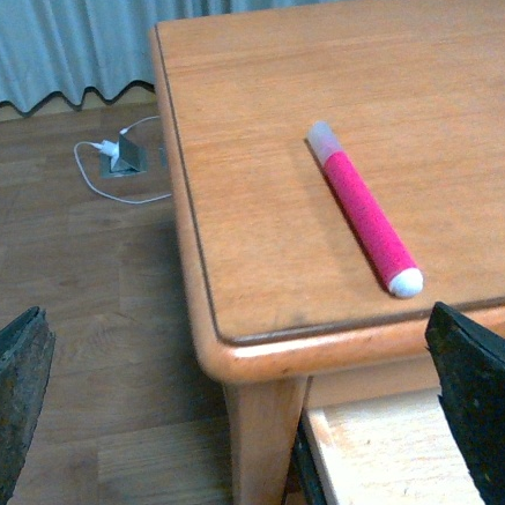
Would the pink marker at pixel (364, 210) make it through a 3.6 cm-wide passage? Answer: Yes.
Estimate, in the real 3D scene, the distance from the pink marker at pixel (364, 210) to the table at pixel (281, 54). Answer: My estimate is 25.4 cm.
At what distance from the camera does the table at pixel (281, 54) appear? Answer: The table at pixel (281, 54) sits about 43.7 cm away.
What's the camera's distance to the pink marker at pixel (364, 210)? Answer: Around 23.9 cm.
